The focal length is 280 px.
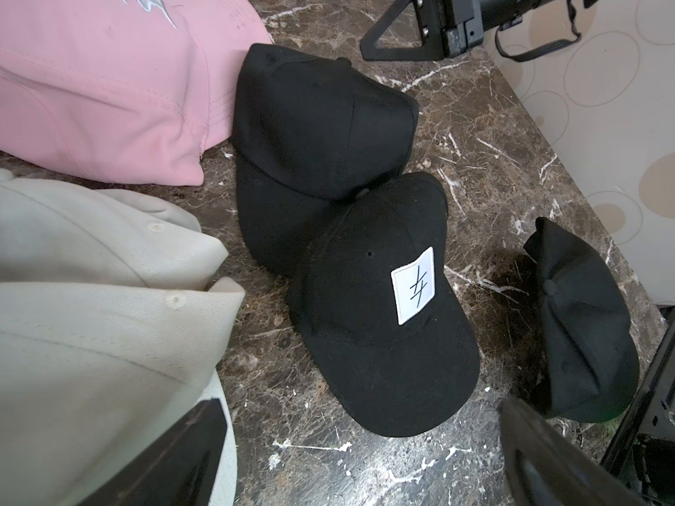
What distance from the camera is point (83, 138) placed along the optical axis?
0.215 metres

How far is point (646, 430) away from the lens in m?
0.325

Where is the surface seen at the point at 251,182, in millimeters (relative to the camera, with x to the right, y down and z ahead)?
(-82, -64, 282)

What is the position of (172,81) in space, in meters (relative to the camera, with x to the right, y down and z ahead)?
(-0.126, -0.124, 0.228)

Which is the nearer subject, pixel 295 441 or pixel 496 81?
pixel 295 441

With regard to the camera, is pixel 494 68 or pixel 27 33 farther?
pixel 494 68

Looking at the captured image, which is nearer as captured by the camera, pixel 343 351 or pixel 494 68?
pixel 343 351

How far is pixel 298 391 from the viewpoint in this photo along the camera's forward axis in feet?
0.777

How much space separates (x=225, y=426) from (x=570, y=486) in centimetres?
10.0

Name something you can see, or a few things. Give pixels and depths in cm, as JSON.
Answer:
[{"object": "tagged cap", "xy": [379, 327], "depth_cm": 24.4}]

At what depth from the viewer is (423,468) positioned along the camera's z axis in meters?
0.245

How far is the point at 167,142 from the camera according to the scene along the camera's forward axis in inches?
9.25

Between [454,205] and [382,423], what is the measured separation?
0.259m

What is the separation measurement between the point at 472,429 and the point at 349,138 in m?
0.292

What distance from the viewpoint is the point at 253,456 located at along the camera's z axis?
214 mm

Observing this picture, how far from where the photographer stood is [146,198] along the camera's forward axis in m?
0.217

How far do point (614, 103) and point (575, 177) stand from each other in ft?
0.423

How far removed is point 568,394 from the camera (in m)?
0.248
